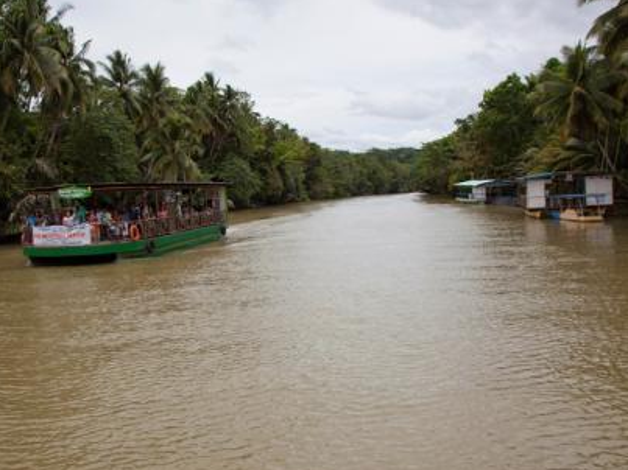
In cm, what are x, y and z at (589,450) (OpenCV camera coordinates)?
(217, 171, 558)

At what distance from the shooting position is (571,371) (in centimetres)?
784

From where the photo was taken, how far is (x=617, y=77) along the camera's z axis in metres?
34.0

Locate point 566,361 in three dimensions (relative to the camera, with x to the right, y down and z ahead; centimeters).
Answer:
(292, 148, 823)

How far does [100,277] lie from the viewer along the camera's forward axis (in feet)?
57.7

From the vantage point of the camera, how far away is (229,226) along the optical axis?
41611 mm

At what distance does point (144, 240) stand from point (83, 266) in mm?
2261

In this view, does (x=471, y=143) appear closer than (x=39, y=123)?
No

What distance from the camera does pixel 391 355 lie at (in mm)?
8620

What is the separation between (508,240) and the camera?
24040 mm

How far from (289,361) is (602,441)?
12.5 feet

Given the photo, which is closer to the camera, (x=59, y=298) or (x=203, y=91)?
(x=59, y=298)

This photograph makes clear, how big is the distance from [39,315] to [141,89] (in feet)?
117

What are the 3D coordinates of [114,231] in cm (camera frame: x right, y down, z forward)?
(-630, -13, 2115)

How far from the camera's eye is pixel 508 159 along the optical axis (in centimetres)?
5936

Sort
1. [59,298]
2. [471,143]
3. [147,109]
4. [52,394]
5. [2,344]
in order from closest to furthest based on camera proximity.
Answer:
[52,394] → [2,344] → [59,298] → [147,109] → [471,143]

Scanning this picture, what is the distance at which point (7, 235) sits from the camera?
3255 cm

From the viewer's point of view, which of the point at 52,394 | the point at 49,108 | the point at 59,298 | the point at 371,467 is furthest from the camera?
the point at 49,108

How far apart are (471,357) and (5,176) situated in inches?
1063

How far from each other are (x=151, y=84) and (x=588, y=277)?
121 feet

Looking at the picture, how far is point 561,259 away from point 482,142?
1783 inches

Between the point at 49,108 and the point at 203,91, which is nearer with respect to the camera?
the point at 49,108

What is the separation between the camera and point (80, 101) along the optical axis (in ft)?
112
